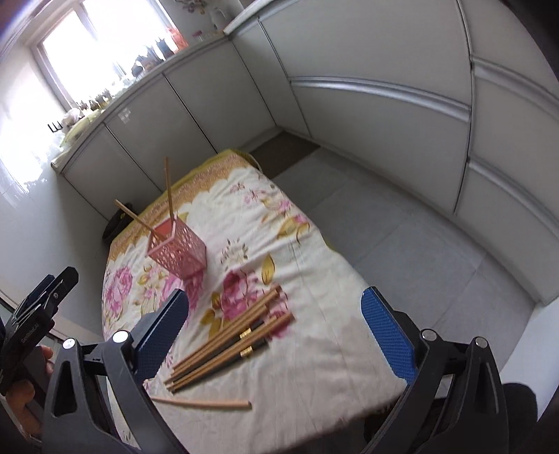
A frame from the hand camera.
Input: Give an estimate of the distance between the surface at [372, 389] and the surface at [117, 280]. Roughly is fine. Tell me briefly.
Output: The distance of the surface at [372, 389] from the surface at [117, 280] is about 672 mm.
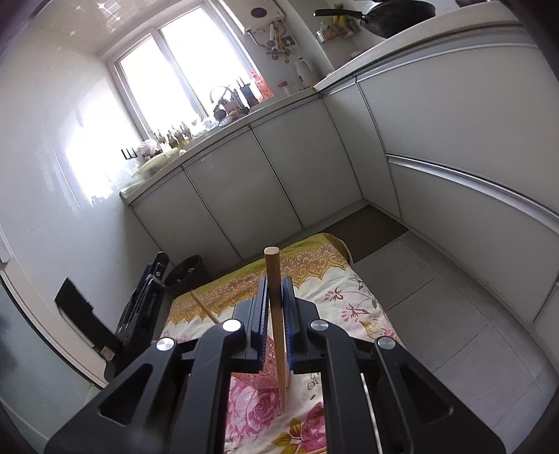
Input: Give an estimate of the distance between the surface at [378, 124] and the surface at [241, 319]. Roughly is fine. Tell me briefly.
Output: The distance of the surface at [378, 124] from the surface at [241, 319] is about 795 mm.
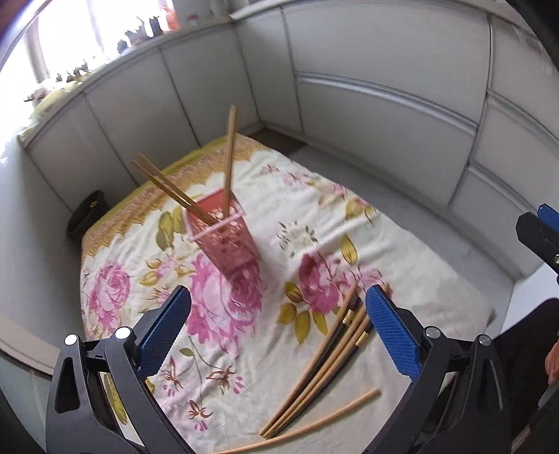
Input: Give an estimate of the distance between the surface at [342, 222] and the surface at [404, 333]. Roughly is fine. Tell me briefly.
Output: The distance of the surface at [342, 222] from the surface at [404, 333] is about 282 mm.
